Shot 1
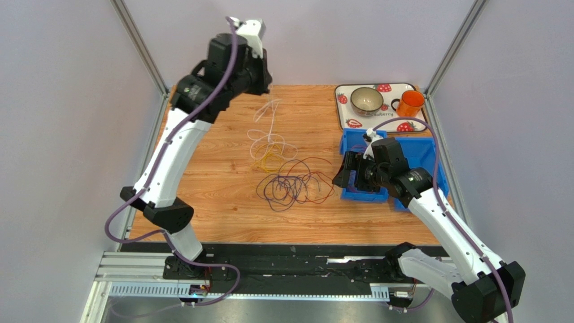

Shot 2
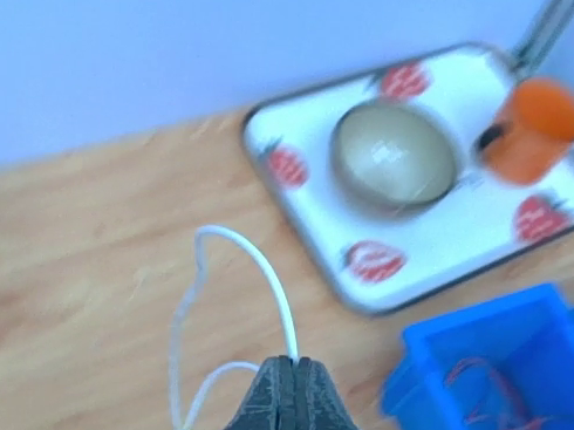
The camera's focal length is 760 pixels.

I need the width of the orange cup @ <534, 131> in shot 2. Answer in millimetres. Close to 115 millimetres.
